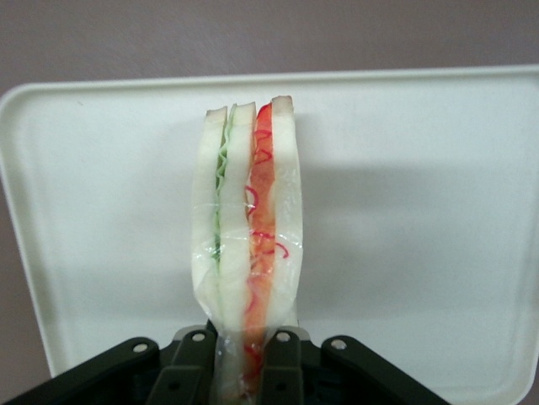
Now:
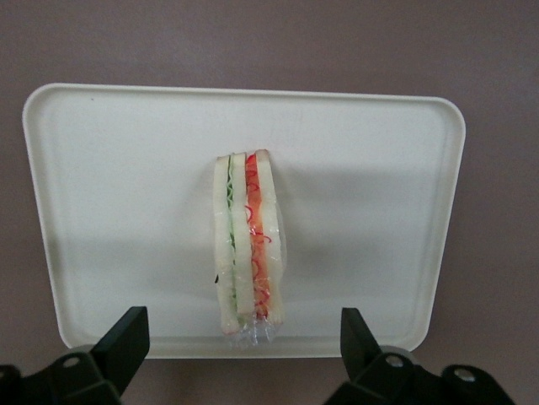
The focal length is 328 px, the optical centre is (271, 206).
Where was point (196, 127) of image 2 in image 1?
hidden
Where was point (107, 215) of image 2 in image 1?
[108, 250]
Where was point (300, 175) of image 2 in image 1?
[354, 184]
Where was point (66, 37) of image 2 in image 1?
[41, 23]
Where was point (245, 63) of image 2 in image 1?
[276, 40]
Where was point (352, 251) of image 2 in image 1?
[425, 279]
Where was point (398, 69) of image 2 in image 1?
[486, 32]
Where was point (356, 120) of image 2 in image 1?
[428, 106]
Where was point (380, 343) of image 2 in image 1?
[464, 396]
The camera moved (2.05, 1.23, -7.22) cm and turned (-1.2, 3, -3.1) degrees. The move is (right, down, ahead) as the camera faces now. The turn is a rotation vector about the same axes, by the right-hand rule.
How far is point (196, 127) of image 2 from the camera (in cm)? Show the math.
In image 1: hidden, so can't triangulate
Depth ≈ 28.7 cm
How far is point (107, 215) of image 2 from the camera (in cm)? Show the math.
In image 1: (108, 250)
Lens distortion: small
Corrected for the turn = (108, 250) rotated by (1.2, -3, 3.1) degrees = (84, 235)
Disparity in x = 84 - 107 = -23 px
Pixels from centre = 84 - 271 = -187 px
Depth = (focal length × move right - pixels from centre × move ahead) / disparity = (328 × 2.05 - (-187) × (-7.22)) / (-23) = (672.4 - 1350.14) / (-23) = -677.74 / (-23) = 29.5 cm
